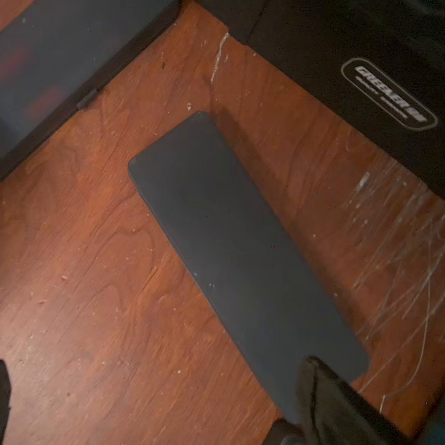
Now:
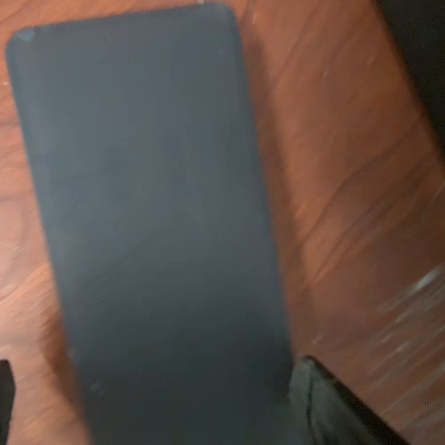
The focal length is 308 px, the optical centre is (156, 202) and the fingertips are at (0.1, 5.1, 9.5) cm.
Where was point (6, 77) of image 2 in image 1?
[120, 178]
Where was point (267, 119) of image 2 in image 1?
[242, 139]
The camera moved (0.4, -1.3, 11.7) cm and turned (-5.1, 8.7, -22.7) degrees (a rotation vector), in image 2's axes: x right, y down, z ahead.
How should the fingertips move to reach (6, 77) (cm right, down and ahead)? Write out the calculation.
In image 1: (120, 178)
Lens distortion: small
With the camera's turn undone = (120, 178) rotated by (5.1, -8.7, 22.7) degrees = (90, 128)
Disparity in x = 90 - 6 = 84 px
Pixels from centre = 90 - 156 = -66 px
Depth = (focal length · move right - pixels from centre · move ahead) / disparity = (308 · 0.4 - (-66) · 11.7) / 84 = (123.2 - (-772.2)) / 84 = 895.4 / 84 = 10.7 cm
Right of the camera ≈ -5.2 cm
Down from the camera ≈ -4.0 cm
From the fingertips = (right, down, depth) - fingertips = (-5.2, -4.0, 10.7) - (0.1, 5.1, 9.5) = (-5.3, -9.1, 1.2) cm
Would closing now pinch that exact spot? no
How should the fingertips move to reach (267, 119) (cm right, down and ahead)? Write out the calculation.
In image 1: (242, 139)
Lens distortion: small
With the camera's turn undone = (242, 139) rotated by (5.1, -8.7, 22.7) degrees = (218, 142)
Disparity in x = 218 - 267 = -49 px
Pixels from centre = 218 - 156 = 62 px
Depth = (focal length · move right - pixels from centre · move ahead) / disparity = (308 · 0.4 - 62 · 11.7) / (-49) = (123.2 - 725.4) / (-49) = -602.2 / (-49) = 12.3 cm
Right of the camera ≈ 4.4 cm
Down from the camera ≈ -3.1 cm
From the fingertips = (right, down, depth) - fingertips = (4.4, -3.1, 12.3) - (0.1, 5.1, 9.5) = (4.3, -8.2, 2.8) cm
Would closing now pinch that exact spot? no
